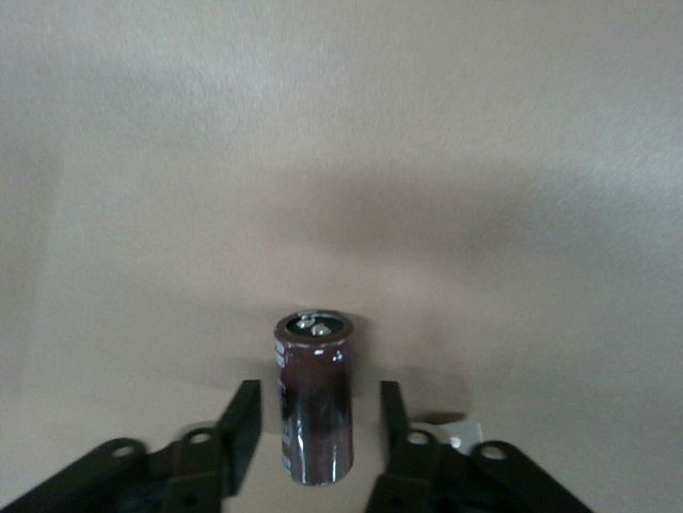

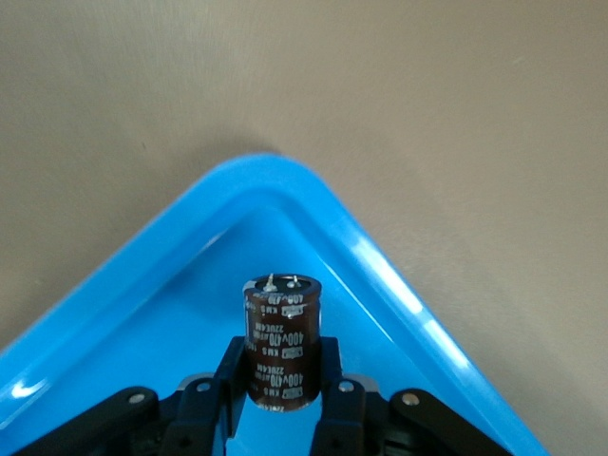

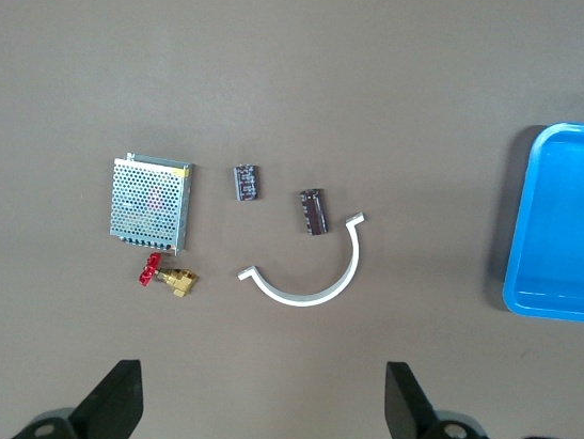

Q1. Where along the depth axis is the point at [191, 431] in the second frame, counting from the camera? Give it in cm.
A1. That's 8.9 centimeters.

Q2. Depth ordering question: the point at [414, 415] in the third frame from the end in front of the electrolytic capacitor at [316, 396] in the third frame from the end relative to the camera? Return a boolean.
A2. False

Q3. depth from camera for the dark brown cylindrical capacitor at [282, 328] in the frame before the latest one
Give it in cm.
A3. The dark brown cylindrical capacitor at [282, 328] in the frame before the latest one sits about 13.4 centimeters away.

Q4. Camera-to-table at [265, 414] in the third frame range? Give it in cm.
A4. Around 66.3 centimeters.

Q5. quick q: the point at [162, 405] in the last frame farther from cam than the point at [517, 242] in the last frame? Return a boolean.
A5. True

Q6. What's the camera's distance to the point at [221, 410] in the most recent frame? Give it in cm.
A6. Depth: 66.6 centimeters.

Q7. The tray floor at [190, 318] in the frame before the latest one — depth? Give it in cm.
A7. The camera is 19.4 centimeters from the tray floor at [190, 318] in the frame before the latest one.

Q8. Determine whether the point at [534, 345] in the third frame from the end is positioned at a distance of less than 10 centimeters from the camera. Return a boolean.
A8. False

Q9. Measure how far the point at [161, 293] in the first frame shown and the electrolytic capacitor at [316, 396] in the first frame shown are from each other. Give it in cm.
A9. roughly 7.8 centimeters

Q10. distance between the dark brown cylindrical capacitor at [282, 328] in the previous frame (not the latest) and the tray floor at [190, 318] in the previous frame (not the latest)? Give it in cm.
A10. The distance is about 8.0 centimeters.

